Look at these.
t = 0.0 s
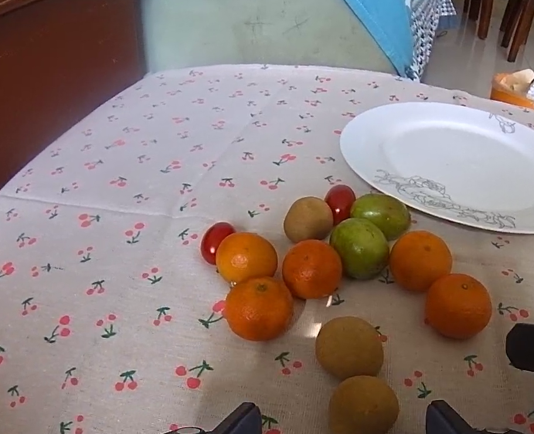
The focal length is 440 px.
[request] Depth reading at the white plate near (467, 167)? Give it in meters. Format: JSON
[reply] {"result_m": 0.315}
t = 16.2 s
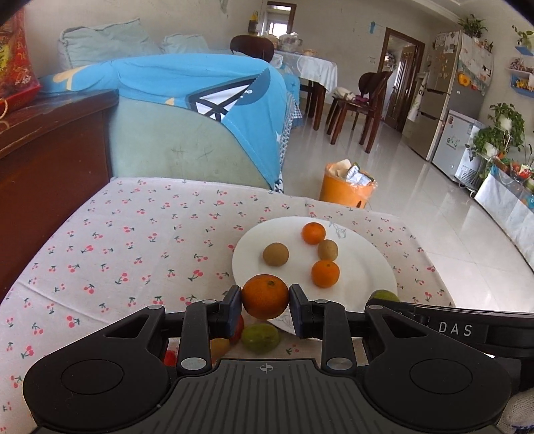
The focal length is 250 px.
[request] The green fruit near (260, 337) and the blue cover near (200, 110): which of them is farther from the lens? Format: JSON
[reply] {"result": "blue cover"}
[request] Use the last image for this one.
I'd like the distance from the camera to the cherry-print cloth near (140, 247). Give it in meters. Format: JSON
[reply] {"result_m": 0.283}
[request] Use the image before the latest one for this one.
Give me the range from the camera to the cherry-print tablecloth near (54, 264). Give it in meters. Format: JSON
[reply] {"result_m": 0.249}
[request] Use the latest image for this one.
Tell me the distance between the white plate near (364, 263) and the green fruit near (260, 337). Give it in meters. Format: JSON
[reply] {"result_m": 0.184}
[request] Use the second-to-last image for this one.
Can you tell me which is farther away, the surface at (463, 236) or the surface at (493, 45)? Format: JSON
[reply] {"result": "surface at (493, 45)"}
